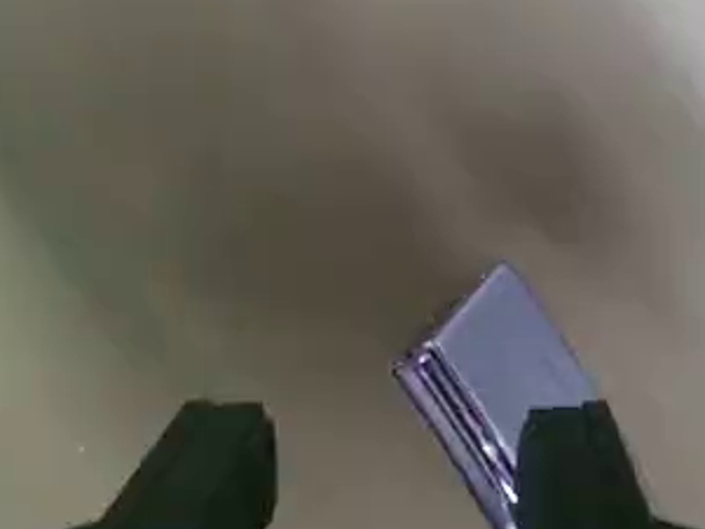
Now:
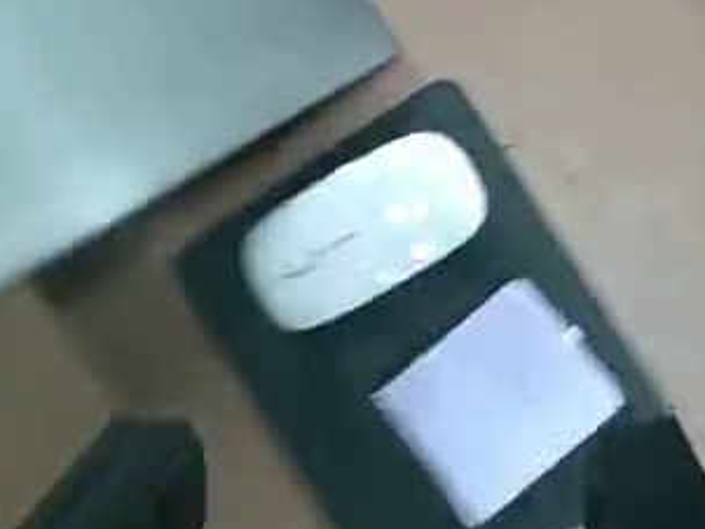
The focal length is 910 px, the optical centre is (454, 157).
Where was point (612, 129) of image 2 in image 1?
out of view
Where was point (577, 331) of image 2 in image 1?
out of view
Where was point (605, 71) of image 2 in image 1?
out of view
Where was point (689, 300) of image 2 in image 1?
out of view
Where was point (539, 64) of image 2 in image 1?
out of view
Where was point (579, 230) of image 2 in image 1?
out of view
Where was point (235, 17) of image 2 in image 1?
out of view
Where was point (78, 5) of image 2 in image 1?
out of view
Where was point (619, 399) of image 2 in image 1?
out of view
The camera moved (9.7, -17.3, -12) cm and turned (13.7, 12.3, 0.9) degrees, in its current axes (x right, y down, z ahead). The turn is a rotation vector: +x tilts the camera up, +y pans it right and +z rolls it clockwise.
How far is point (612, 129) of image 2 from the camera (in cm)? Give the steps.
Match in image 1: out of view, so can't triangulate
Depth by eye ≈ 41.7 cm
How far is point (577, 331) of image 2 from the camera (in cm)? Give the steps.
Match in image 1: out of view, so can't triangulate
Depth by eye ≈ 40.8 cm
